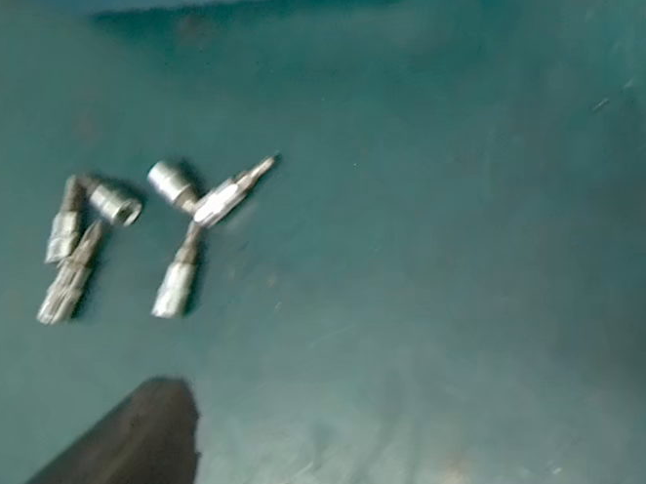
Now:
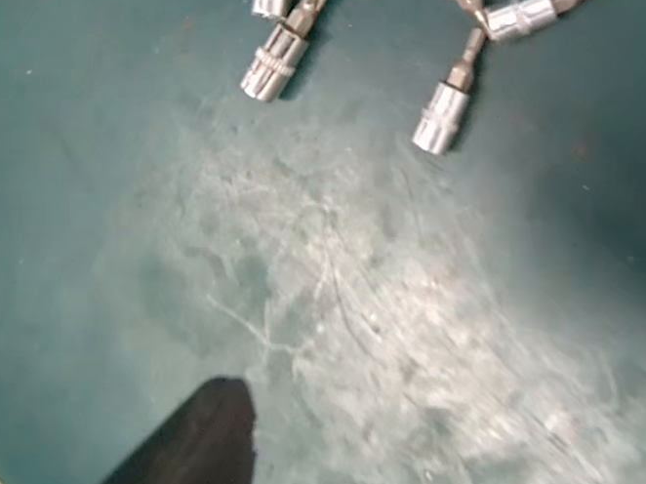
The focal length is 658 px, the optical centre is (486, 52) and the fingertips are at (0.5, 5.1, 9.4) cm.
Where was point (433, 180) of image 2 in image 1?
[178, 340]
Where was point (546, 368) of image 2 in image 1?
[264, 453]
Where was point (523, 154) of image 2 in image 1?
[235, 297]
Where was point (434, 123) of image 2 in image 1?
[169, 292]
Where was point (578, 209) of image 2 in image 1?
[275, 322]
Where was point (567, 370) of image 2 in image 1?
[278, 448]
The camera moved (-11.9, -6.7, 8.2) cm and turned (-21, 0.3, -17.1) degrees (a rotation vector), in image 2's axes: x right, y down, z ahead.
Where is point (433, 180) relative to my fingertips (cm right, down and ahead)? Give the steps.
In image 1: (178, 340)
Lens distortion: small
Corrected for the turn = (178, 340) rotated by (21, -0.3, 17.1) degrees = (160, -9)
Shift in x = 160 − 433 = -273 px
Pixels from centre = 160 − 486 = -326 px
Depth = (focal length × move right − pixels from centre × move ahead) ÷ shift = (658 × (-11.9) − (-326) × 8.2) ÷ (-273) = (-7830.2 − (-2673.2)) ÷ (-273) = -5157 ÷ (-273) = 18.9 cm
Right of the camera ≈ -1.5 cm
Down from the camera ≈ 3.4 cm
From the fingertips = (right, down, depth) − fingertips = (-1.5, 3.4, 18.9) − (0.5, 5.1, 9.4) = (-2.0, -1.7, 9.5) cm
If I closed now, would that point be between the fingertips? no
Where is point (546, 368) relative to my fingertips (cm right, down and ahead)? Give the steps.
In image 1: (264, 453)
Lens distortion: small
Corrected for the turn = (264, 453) rotated by (21, -0.3, 17.1) degrees = (224, 106)
Shift in x = 224 − 546 = -322 px
Pixels from centre = 224 − 486 = -262 px
Depth = (focal length × move right − pixels from centre × move ahead) ÷ shift = (658 × (-11.9) − (-262) × 8.2) ÷ (-322) = (-7830.2 − (-2148.4)) ÷ (-322) = -5681.8 ÷ (-322) = 17.6 cm
Right of the camera ≈ 1.6 cm
Down from the camera ≈ 7.9 cm
From the fingertips = (right, down, depth) − fingertips = (1.6, 7.9, 17.6) − (0.5, 5.1, 9.4) = (1.1, 2.8, 8.2) cm
If I closed now, would that point be between the fingertips? no
